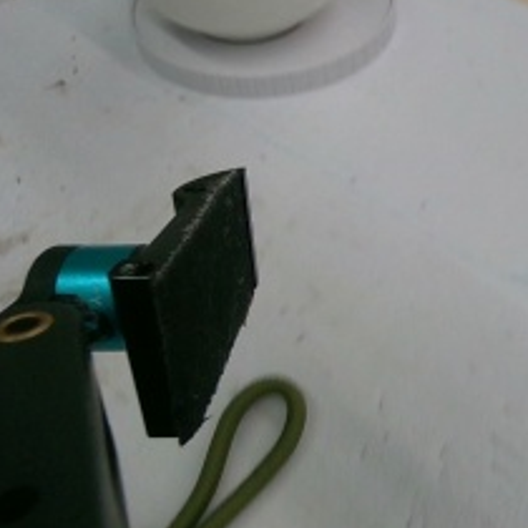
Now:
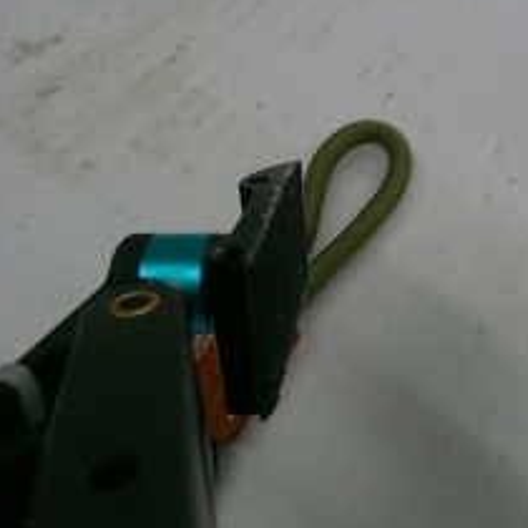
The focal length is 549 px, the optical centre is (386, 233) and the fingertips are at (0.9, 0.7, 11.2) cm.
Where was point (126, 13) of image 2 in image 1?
[89, 217]
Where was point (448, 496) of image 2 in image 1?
out of view
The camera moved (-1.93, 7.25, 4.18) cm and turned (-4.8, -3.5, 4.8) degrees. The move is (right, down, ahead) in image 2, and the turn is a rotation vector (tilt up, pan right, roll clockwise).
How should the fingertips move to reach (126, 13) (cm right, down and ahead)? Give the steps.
Same point in image 1: (89, 217)
Lens distortion: small
Corrected for the turn = (89, 217) rotated by (4.8, 3.5, -4.8) degrees = (128, 195)
Parallax in y = 195 - 13 = 182 px
Pixels from centre = 195 - 233 = -38 px
Depth = (focal length * move down - pixels from centre * move ahead) / parallax = (549 * 7.25 - (-38) * 4.18) / 182 = (3980.25 - (-158.84)) / 182 = 4139.09 / 182 = 22.7 cm
Right of the camera = (x - centre x) * depth / focal length = (126 - 386) * 22.7 / 549 = -10.8 cm
Down from the camera = (y - centre y) * depth / focal length = (13 - 233) * 22.7 / 549 = -9.1 cm
From the fingertips = (right, down, depth) - fingertips = (-10.8, -9.1, 22.7) - (0.9, 0.7, 11.2) = (-11.7, -9.8, 11.5) cm
Is that point where the fingertips would close? no
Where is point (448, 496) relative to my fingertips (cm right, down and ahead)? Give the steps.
Same point in image 1: out of view, so can't triangulate
Depth by eye ≈ 12.0 cm
Right of the camera = (x - centre x) * depth / focal length = (448 - 386) * 12.0 / 549 = 1.4 cm
Down from the camera = (y - centre y) * depth / focal length = (496 - 233) * 12.0 / 549 = 5.7 cm
From the fingertips = (right, down, depth) - fingertips = (1.4, 5.7, 12.0) - (0.9, 0.7, 11.2) = (0.5, 5.0, 0.8) cm
Is that point where the fingertips would close? no
